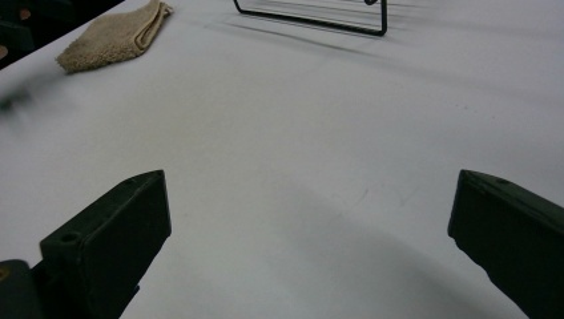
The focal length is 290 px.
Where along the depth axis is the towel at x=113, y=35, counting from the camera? Depth: 388 mm.
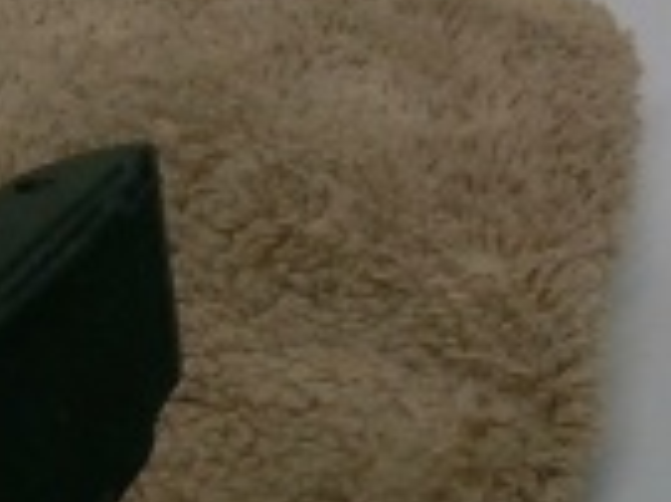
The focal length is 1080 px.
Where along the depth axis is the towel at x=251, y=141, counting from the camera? Depth: 165 mm.
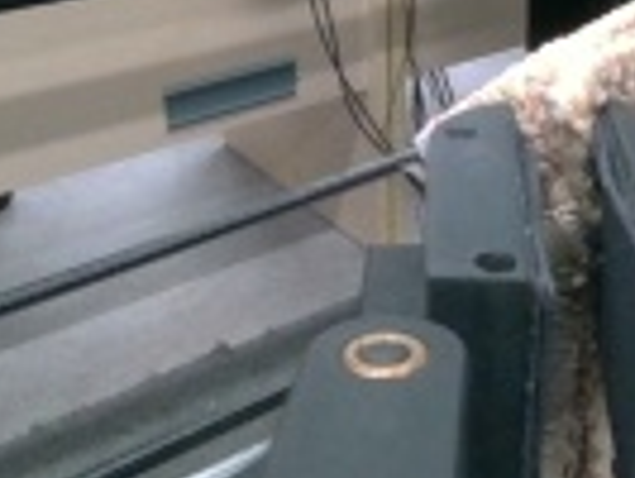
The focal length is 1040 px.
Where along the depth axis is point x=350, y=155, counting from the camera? Depth: 1750 mm.
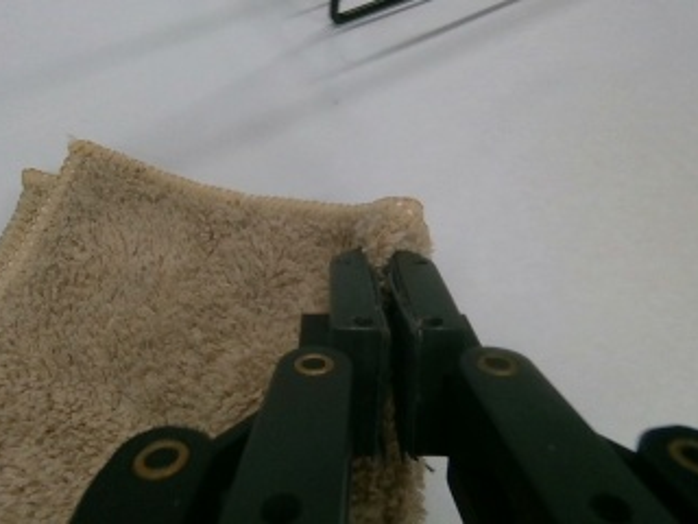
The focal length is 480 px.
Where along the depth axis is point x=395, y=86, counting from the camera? Depth: 199 mm.
